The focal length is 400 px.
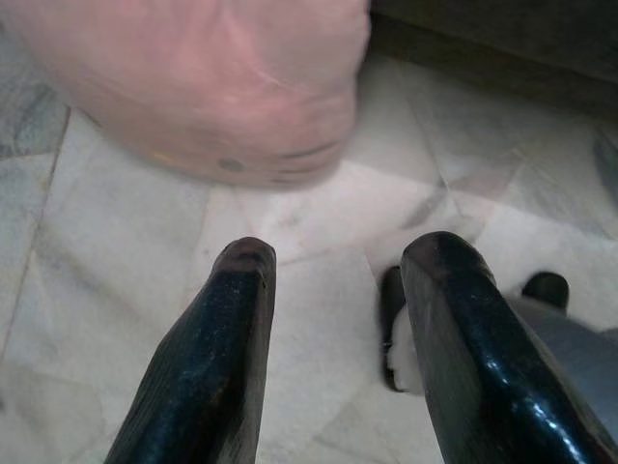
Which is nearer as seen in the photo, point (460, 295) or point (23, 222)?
point (460, 295)

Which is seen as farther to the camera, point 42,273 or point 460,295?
point 42,273

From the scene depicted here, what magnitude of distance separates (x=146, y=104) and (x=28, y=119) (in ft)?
1.142

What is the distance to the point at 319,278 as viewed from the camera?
597mm

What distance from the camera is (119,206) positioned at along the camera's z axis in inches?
24.23

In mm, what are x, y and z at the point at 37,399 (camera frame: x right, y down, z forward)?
(-444, 277, 630)

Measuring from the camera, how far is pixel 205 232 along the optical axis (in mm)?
608

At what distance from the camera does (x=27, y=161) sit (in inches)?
24.56

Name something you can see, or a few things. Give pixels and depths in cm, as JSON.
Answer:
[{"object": "pale marble floor", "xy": [126, 290], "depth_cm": 61.7}, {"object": "pink pillow", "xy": [209, 83], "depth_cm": 35.3}]

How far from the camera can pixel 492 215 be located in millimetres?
592

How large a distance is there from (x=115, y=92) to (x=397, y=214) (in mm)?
405

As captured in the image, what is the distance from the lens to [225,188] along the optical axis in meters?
0.605

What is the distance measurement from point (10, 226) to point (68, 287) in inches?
5.40

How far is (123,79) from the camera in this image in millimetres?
393

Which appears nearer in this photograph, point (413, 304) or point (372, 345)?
point (413, 304)

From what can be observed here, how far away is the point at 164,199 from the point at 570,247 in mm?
628

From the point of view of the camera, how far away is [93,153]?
0.617 m

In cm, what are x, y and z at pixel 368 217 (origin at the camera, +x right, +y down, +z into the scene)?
(8.8, -1.7, 59.7)
